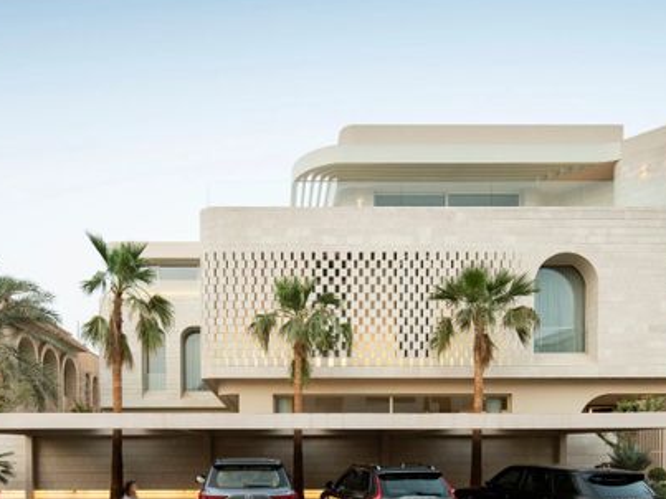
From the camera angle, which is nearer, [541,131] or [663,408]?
[663,408]

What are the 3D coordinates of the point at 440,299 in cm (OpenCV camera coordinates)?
(306, 144, 2414)

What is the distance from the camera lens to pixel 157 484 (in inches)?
801

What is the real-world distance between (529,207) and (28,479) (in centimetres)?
1613

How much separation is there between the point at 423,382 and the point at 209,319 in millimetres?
6653

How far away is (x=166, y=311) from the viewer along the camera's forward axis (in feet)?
68.2

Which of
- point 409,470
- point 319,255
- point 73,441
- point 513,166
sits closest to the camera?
point 409,470

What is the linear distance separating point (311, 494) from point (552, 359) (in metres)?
8.86

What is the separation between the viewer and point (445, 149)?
2890cm

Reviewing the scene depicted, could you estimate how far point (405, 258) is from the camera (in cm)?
2491

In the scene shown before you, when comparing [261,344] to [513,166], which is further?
[513,166]

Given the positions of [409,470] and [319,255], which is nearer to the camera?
[409,470]

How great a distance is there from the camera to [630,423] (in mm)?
16766

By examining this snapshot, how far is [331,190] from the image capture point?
31.2 metres

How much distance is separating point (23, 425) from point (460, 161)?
1777cm

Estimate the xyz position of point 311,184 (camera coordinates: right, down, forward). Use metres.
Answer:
(-0.82, -2.45, 31.53)

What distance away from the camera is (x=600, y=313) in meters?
25.2

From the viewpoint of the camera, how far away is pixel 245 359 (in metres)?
24.2

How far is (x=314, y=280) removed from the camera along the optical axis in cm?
2446

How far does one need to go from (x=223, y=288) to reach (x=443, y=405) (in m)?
7.63

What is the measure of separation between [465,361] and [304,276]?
17.4 feet

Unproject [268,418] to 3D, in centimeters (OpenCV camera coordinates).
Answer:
(-123, 323, 1592)

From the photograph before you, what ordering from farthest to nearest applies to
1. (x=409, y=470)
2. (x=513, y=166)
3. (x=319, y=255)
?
1. (x=513, y=166)
2. (x=319, y=255)
3. (x=409, y=470)
